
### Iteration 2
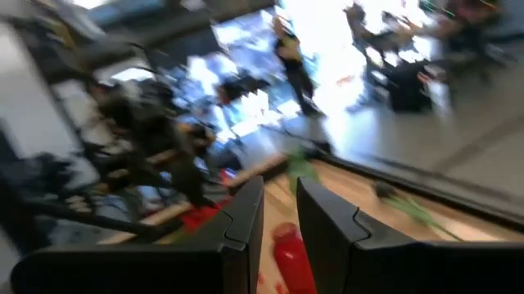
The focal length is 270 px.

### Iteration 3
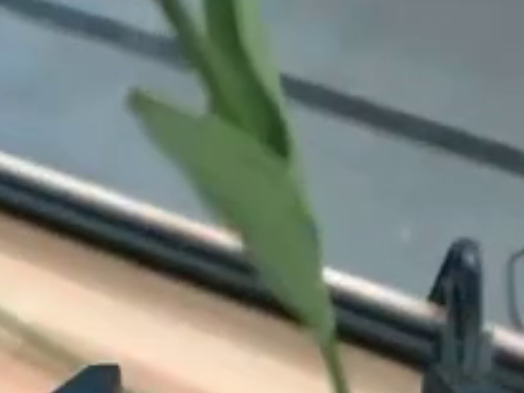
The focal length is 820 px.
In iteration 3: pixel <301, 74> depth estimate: 1865 mm
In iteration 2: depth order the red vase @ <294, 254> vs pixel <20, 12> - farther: pixel <20, 12>
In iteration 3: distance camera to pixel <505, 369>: 392 mm
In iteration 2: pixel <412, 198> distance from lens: 429 mm
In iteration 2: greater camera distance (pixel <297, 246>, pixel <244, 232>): pixel <297, 246>
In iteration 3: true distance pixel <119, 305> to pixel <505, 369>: 194 mm
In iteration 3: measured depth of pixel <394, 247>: 1556 mm
